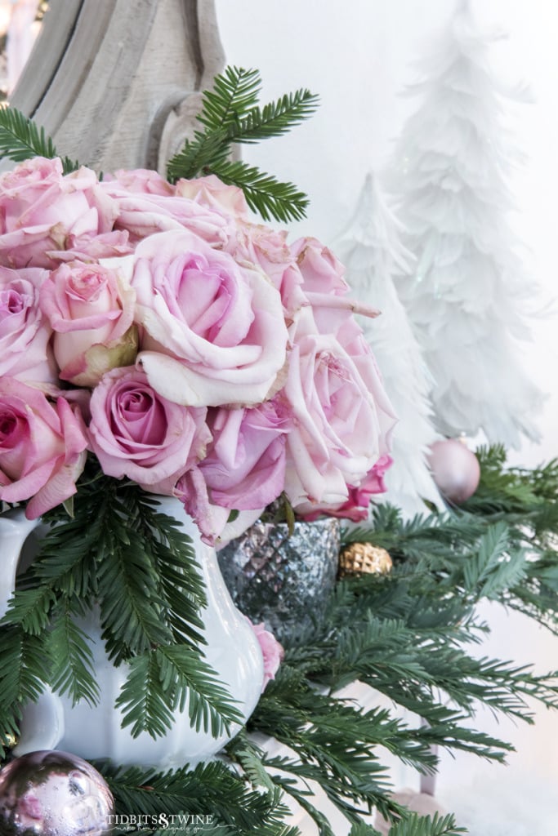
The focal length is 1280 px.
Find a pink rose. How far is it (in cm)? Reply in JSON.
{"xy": [332, 420], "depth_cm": 58.8}
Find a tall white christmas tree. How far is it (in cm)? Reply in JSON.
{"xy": [392, 344], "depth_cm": 99.1}
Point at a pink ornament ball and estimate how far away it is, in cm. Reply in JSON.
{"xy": [454, 470], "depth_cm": 102.7}
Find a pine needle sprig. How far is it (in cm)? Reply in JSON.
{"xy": [248, 129], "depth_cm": 67.9}
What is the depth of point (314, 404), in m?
0.576
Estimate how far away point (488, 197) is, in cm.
118.6
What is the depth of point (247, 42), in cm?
105.1
